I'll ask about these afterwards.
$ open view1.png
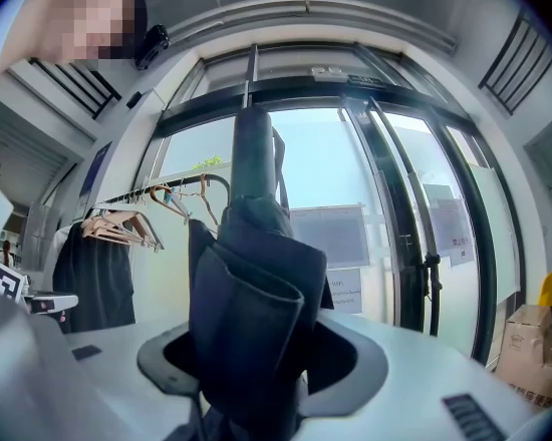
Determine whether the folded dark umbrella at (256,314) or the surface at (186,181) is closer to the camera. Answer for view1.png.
the folded dark umbrella at (256,314)

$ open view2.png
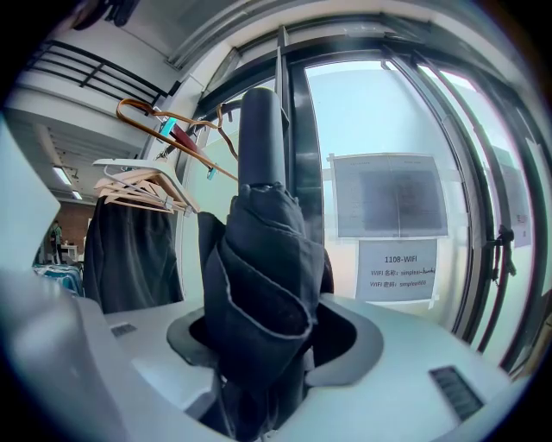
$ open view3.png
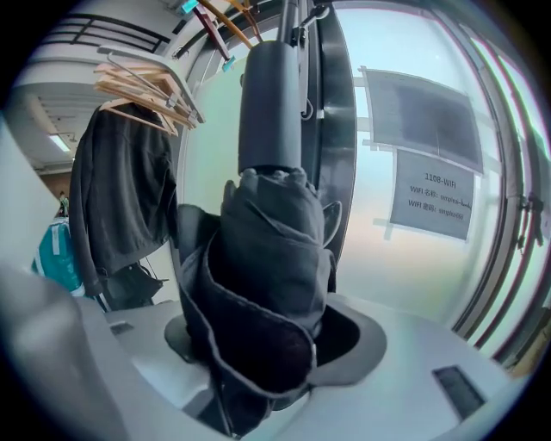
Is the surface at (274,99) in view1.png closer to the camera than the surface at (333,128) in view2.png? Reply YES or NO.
NO

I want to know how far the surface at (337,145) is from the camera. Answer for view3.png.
~31.3cm

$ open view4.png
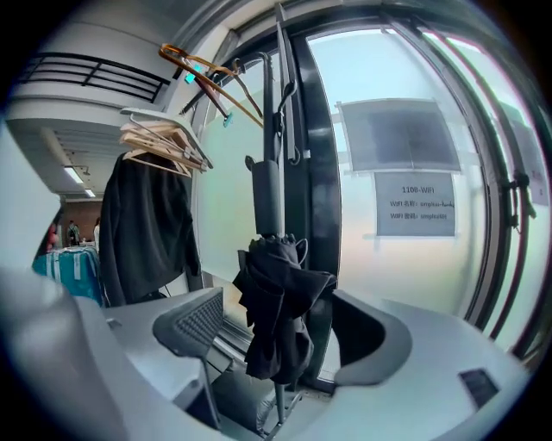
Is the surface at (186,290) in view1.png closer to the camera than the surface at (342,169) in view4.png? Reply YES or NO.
NO

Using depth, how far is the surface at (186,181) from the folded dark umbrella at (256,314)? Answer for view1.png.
~57.2cm

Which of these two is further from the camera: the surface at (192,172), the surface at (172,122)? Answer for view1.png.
the surface at (172,122)

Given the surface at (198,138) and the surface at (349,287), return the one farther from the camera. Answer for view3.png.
the surface at (198,138)

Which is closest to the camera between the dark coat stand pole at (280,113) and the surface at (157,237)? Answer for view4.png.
the dark coat stand pole at (280,113)

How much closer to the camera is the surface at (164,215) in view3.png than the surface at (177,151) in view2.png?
26.7cm

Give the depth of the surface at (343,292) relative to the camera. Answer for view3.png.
~38.2cm

